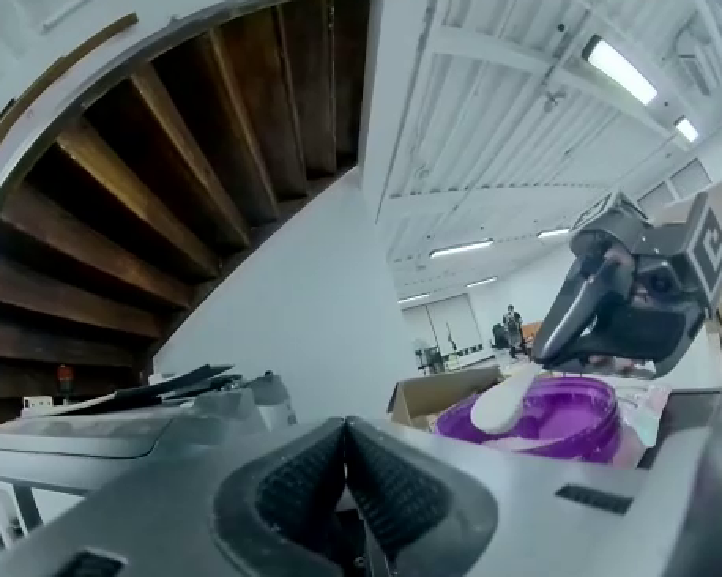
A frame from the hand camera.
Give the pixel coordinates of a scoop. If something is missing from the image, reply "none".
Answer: 503,398
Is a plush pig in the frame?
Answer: Nope.
